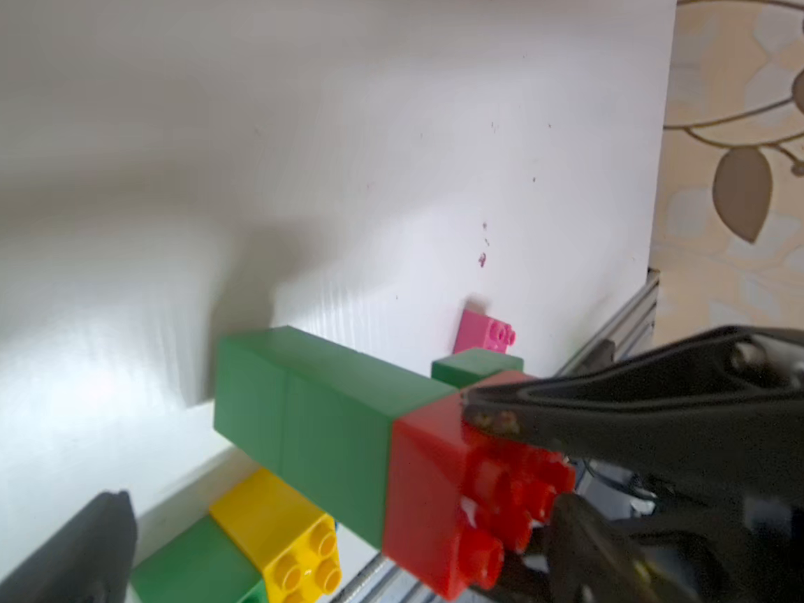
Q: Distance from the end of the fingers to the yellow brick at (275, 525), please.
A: 8.4 centimetres
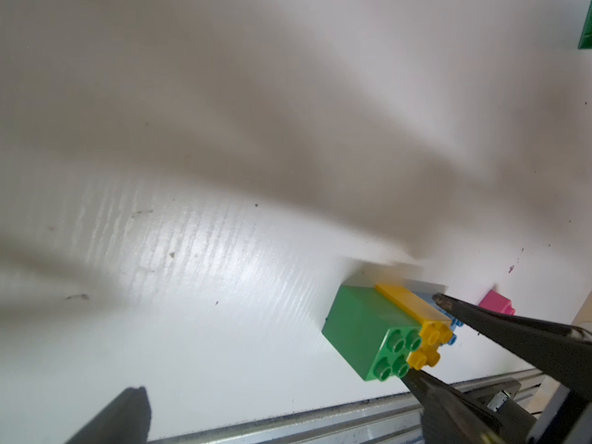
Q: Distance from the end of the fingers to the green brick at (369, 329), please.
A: 7.9 centimetres
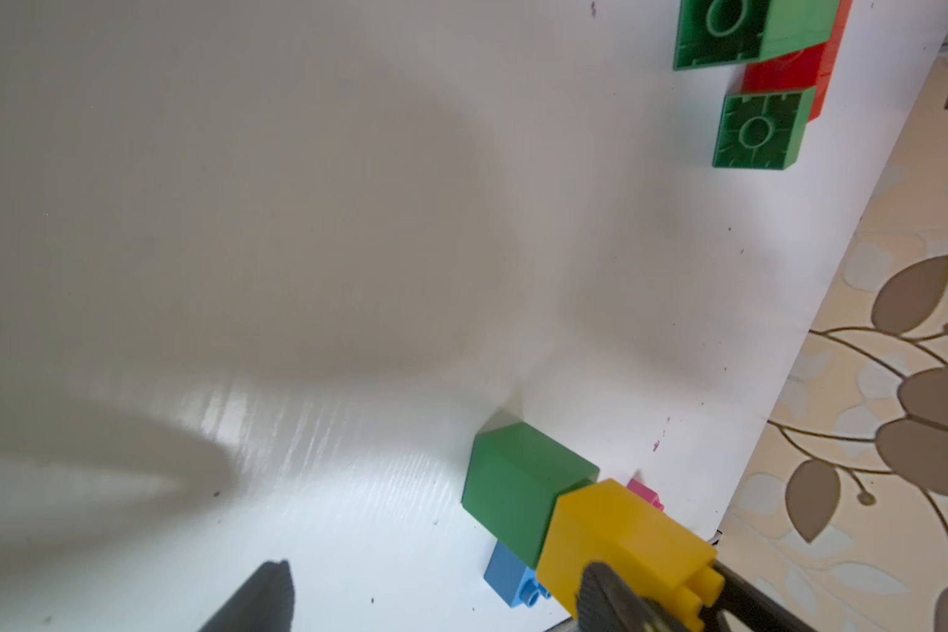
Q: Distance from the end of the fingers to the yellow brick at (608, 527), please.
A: 6.5 centimetres
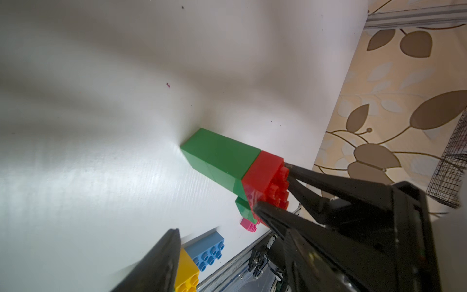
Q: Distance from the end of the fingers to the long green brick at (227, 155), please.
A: 6.5 centimetres
